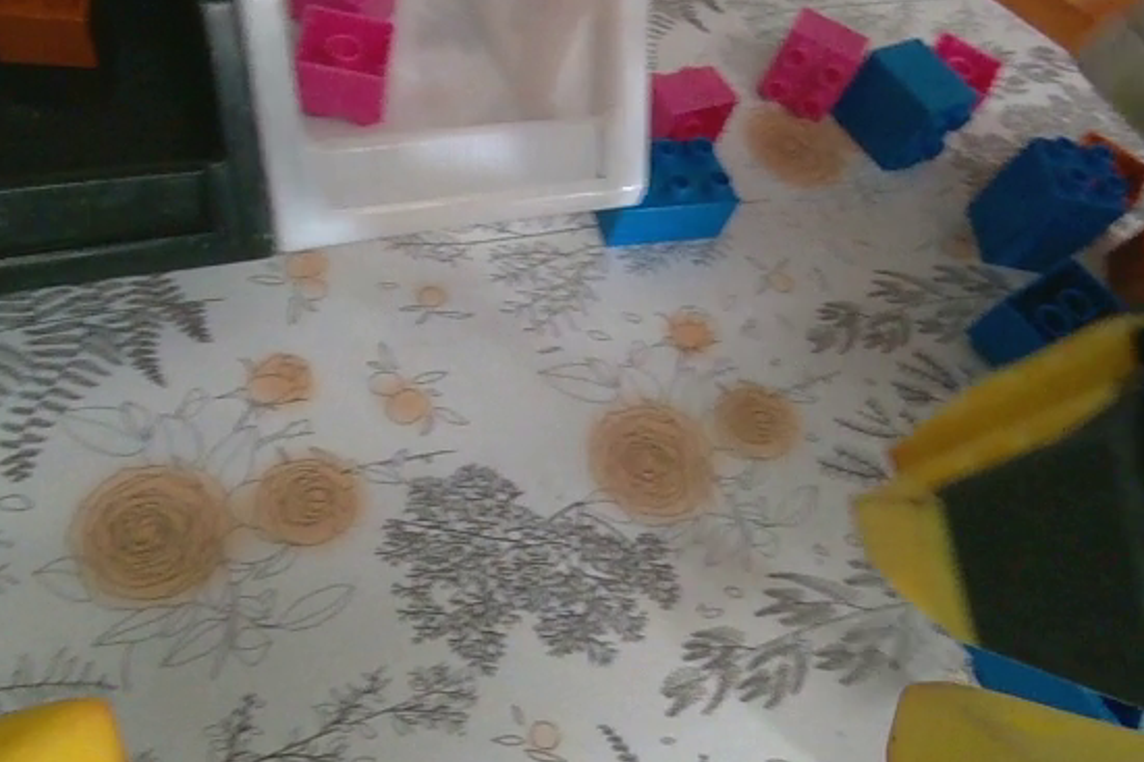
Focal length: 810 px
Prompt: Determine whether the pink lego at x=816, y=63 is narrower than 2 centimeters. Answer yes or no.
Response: No.

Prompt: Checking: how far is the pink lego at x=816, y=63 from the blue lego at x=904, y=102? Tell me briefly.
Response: My estimate is 3.8 centimeters.

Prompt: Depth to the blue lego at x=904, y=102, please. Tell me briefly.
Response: Its depth is about 32.3 centimeters.

